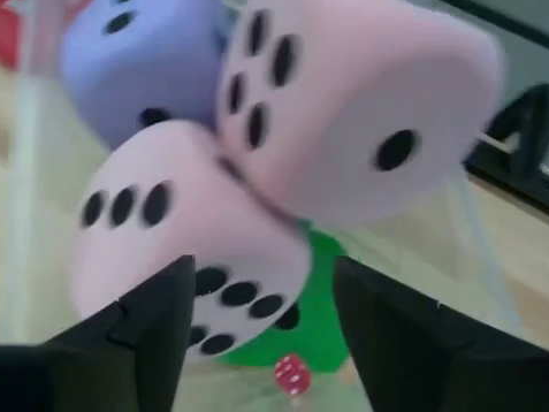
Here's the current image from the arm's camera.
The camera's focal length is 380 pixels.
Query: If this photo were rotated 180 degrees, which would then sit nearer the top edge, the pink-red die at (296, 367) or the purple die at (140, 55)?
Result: the pink-red die
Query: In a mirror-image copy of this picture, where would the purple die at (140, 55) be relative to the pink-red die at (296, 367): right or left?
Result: right
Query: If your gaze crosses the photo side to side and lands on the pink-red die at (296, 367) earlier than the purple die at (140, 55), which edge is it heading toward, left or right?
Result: left
